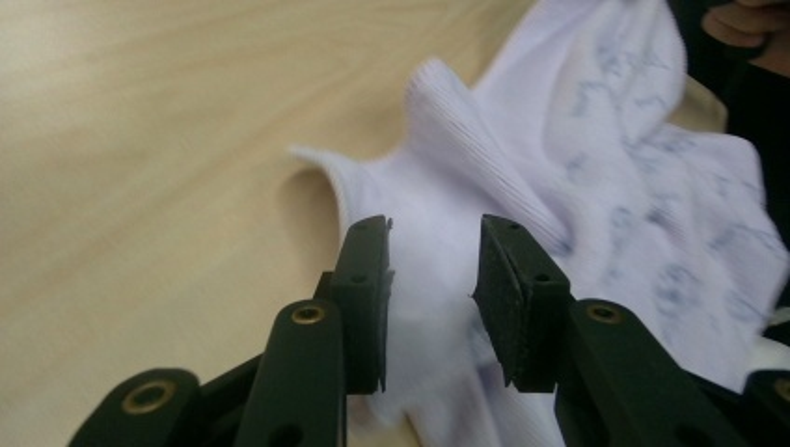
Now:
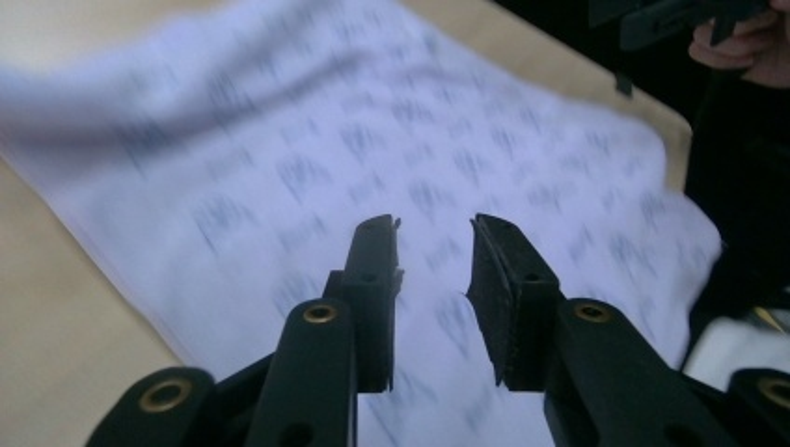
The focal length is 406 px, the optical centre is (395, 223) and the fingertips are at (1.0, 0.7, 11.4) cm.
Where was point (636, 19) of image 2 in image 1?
out of view
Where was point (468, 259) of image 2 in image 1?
[475, 260]
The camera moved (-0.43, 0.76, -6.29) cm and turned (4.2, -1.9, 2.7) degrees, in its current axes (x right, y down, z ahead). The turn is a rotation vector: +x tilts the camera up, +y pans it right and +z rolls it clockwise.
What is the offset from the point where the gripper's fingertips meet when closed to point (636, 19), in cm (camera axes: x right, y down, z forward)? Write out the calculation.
In image 1: out of view, so can't triangulate
Estimated depth ≈ 27.1 cm
Right of the camera ≈ 16.3 cm
Down from the camera ≈ -13.8 cm
Offset = (right, down, depth) − fingertips = (16.3, -13.8, 27.1) − (1.0, 0.7, 11.4) = (15.3, -14.5, 15.7) cm
Between the fingers? no
